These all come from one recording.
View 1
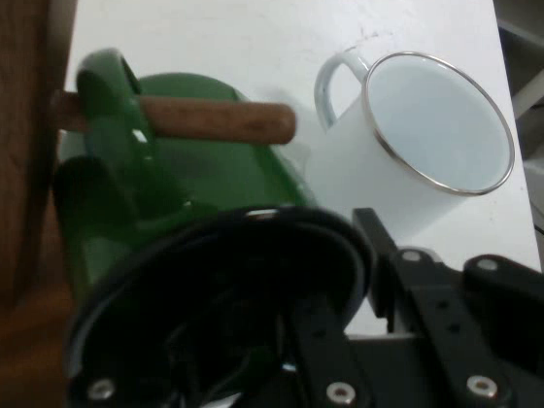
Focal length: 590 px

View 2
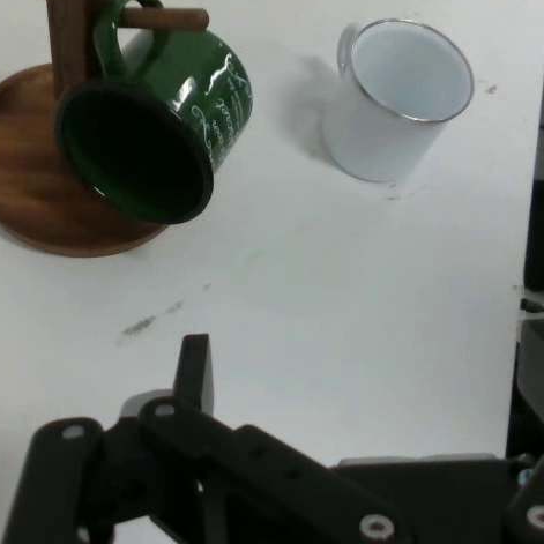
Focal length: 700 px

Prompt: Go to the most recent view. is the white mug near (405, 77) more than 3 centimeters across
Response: Yes

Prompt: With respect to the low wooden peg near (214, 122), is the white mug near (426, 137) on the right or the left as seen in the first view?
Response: Right

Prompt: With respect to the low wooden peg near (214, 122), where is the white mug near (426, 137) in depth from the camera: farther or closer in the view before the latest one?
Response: Farther

